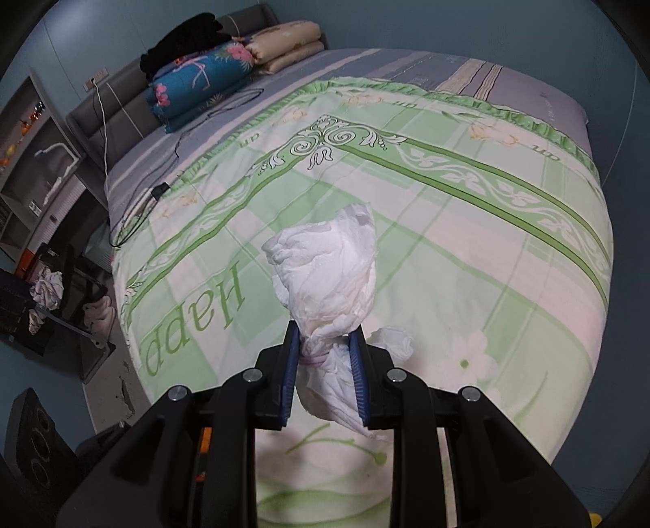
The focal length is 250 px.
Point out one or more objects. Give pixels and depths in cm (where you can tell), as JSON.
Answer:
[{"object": "crumpled white tissue", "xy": [329, 284], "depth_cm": 11.0}, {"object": "black cable", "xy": [160, 190]}]

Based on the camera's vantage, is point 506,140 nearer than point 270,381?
No

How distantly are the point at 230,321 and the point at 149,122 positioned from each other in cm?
178.3

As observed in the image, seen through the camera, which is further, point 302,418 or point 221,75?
point 221,75

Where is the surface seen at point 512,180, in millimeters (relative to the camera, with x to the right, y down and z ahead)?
(297, -131, 295)

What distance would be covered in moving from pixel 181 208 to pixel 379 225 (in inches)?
17.92

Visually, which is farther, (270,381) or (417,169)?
(417,169)

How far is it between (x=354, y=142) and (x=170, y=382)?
0.531 meters

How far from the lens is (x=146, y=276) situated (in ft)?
1.327

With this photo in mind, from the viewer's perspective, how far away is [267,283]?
331mm

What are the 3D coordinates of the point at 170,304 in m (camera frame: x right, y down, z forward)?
(-0.250, 0.066, 0.350)

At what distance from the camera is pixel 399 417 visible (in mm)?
63

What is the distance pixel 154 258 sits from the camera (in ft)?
1.410

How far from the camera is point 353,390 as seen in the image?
0.329 ft

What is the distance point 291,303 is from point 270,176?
16.37 inches

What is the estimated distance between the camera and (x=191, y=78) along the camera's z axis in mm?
885

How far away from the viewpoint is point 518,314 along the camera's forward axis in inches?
8.14

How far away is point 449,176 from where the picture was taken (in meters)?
0.342
